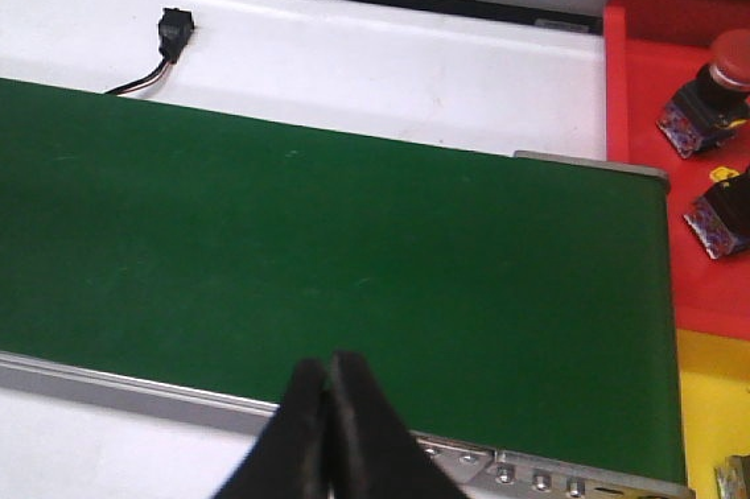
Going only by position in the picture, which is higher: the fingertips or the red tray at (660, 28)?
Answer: The red tray at (660, 28).
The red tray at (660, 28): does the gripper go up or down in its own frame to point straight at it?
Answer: Up.
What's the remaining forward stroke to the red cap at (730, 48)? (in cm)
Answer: ~27.6 centimeters.
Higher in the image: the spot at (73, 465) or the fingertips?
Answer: The fingertips.
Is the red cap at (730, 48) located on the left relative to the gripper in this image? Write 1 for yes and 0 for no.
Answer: 0
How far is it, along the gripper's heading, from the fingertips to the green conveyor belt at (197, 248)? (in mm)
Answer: ~189 millimeters.
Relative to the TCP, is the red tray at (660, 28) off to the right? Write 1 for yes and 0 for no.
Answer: 1
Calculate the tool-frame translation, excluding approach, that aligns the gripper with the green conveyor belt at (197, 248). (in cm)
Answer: Left by 6.4 centimeters / down by 4.6 centimeters.
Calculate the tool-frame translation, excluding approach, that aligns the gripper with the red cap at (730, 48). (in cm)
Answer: Right by 21.9 centimeters / up by 3.8 centimeters.
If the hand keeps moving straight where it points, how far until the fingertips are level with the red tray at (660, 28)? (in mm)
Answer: ~377 millimeters.
